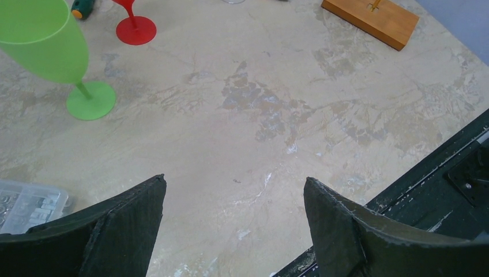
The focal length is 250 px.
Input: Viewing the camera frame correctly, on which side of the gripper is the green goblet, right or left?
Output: left
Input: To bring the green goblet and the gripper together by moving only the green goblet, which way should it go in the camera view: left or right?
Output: right
